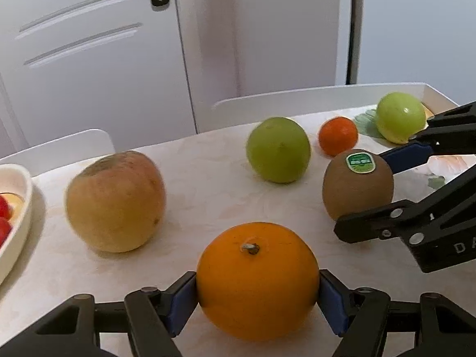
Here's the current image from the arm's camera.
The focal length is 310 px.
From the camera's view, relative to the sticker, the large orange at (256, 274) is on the left.
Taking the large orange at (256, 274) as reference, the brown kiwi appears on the right side in the photo.
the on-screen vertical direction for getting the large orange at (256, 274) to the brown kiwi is up
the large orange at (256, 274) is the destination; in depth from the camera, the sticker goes closer
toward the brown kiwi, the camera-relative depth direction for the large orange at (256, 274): farther
